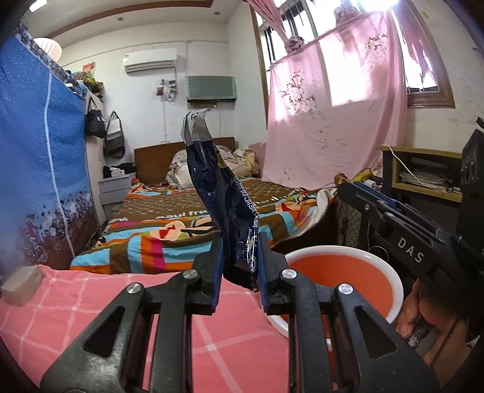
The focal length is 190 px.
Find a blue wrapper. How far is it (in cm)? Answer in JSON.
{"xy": [230, 208], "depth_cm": 11.8}
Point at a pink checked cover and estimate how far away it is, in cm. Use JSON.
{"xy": [239, 352], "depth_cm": 15.2}
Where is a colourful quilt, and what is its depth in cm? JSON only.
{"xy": [158, 231], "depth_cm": 65.8}
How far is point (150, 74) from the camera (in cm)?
207.2
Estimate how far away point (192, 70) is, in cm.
229.4
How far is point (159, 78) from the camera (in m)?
2.137
